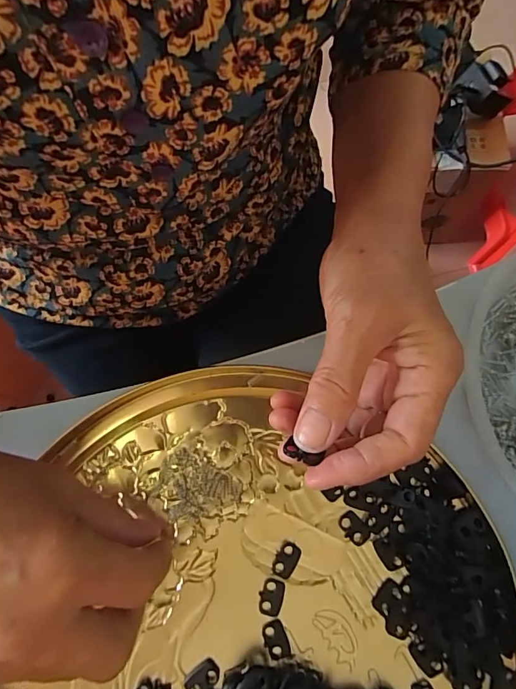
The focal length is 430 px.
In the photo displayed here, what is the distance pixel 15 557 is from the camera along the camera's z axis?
156 millimetres

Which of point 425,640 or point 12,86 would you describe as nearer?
point 12,86

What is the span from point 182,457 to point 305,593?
10.4 centimetres

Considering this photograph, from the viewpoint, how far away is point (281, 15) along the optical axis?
171mm

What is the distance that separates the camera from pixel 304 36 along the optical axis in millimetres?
182

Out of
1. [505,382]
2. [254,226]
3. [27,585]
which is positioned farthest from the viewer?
[254,226]

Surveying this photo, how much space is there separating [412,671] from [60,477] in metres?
0.212

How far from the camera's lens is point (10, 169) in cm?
22.1

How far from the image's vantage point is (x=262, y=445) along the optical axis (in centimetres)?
26.2

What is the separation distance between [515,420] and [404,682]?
0.521 feet

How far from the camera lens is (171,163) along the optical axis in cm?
23.6

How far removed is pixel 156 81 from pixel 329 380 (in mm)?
151

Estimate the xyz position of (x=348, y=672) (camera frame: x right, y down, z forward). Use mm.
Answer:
(50, 180, 235)

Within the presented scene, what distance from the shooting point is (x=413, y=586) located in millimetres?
240

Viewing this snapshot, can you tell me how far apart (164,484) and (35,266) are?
19.1 cm

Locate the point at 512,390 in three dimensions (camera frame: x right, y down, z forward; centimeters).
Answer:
(15.6, 2.8, 26.0)

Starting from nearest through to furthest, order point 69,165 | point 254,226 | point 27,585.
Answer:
point 27,585 → point 69,165 → point 254,226

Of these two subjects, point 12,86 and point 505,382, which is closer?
point 12,86

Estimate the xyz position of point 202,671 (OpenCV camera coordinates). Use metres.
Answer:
(-0.030, 0.177, 0.235)

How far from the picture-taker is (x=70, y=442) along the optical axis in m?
0.264

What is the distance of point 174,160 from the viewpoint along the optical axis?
0.235m

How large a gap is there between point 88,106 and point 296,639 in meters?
0.288

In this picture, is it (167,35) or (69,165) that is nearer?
(167,35)
